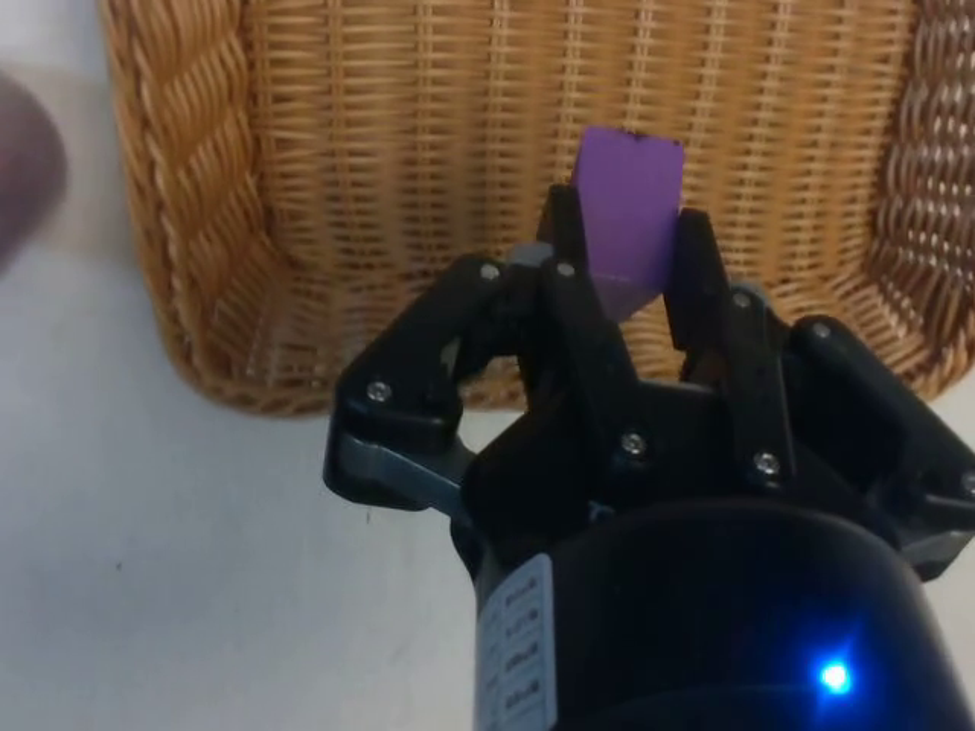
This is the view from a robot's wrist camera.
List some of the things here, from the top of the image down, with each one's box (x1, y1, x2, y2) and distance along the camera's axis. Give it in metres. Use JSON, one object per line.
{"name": "brown wicker basket", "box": [102, 0, 975, 414], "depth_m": 0.326}
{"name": "dark purple object", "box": [0, 75, 67, 268], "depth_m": 0.332}

